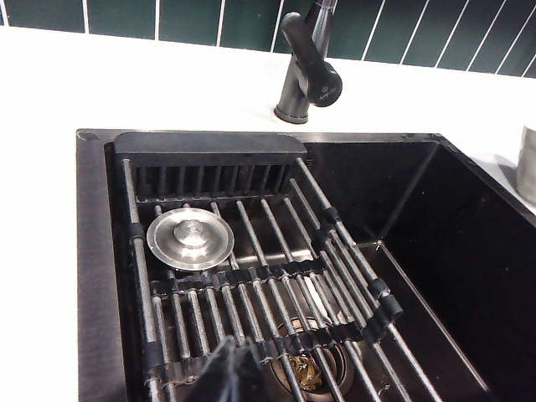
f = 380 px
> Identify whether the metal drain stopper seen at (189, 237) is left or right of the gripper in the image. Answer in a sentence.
In this image, the metal drain stopper seen at (189, 237) sits on the gripper's left.
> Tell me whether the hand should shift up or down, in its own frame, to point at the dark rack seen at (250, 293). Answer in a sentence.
For pointing at the dark rack seen at (250, 293), the required vertical shift in the gripper's own frame is down.
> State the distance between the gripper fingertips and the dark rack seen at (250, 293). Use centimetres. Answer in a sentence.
The distance separating the dark rack seen at (250, 293) from the fingertips is 28.5 centimeters.
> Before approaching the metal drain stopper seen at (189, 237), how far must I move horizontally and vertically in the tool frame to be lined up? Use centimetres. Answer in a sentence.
The sideways and vertical offset from the gripper's axis to the metal drain stopper seen at (189, 237) is 7.8 centimeters left and 13.4 centimeters down.
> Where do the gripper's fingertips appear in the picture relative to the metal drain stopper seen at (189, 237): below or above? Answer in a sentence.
In the picture, the gripper's fingertips are below the metal drain stopper seen at (189, 237).
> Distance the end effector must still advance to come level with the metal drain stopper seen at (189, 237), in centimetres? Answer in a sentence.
Moving straight along its axis, the tool tip reaches the level of the metal drain stopper seen at (189, 237) after 24.8 centimeters.
